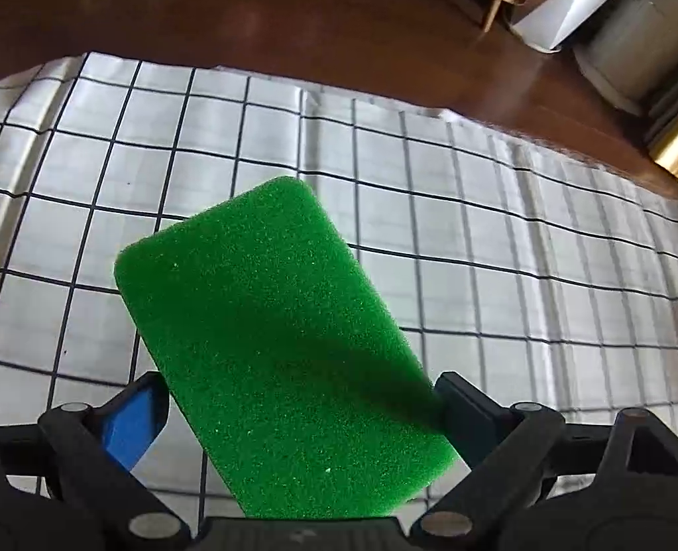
Between the surface at (97, 466) and the surface at (257, 34), the one that lies farther from the camera is the surface at (257, 34).
Between the surface at (531, 152) and the surface at (393, 370), the one that lies farther from the camera is the surface at (531, 152).
Between the surface at (309, 414) and the surface at (674, 451), the one that lies farther from the camera is the surface at (309, 414).
The real-world distance between the surface at (257, 34) and the surface at (220, 22) is approximately 9.7 cm.
From the viewpoint of this photo, the surface at (220, 22) is 106.3 cm away.
Going straight from the surface at (674, 451) to the surface at (393, 370) covers 8.0 cm.
Taking depth into account, the surface at (97, 466) and the surface at (309, 414) are 6.8 cm apart.
